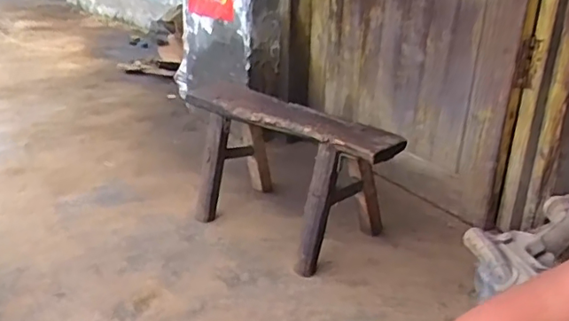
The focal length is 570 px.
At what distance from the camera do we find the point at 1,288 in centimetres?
107.3

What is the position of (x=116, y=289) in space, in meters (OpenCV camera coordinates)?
(-0.315, 0.242, 1.061)

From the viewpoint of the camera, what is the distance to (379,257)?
3.842 ft

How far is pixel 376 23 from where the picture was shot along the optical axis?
4.837 ft

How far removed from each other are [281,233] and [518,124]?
1.808 ft

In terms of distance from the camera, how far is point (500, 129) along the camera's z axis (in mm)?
1203

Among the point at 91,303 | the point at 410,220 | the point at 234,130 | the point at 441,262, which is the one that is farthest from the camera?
the point at 234,130

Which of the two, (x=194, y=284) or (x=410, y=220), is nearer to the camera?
(x=194, y=284)

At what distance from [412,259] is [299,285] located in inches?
9.61

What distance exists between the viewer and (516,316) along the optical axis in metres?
0.318

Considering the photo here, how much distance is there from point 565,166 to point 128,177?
1071 mm

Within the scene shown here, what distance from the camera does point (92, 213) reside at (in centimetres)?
132.7

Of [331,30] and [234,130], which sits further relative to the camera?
[234,130]

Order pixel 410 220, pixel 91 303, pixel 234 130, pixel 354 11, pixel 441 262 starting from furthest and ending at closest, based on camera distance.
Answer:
pixel 234 130, pixel 354 11, pixel 410 220, pixel 441 262, pixel 91 303

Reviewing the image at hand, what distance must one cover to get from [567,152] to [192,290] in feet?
2.593

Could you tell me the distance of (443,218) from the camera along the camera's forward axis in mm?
1344

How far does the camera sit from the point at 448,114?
1254 mm

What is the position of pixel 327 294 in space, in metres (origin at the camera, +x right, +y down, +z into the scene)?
(0.080, 0.251, 1.059)

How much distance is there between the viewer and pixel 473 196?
4.224ft

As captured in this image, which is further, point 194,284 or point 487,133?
point 487,133

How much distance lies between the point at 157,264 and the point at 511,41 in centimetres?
84.3

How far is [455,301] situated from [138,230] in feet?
2.262

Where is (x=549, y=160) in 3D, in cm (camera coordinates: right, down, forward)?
(53.4, 0.1, 114.0)
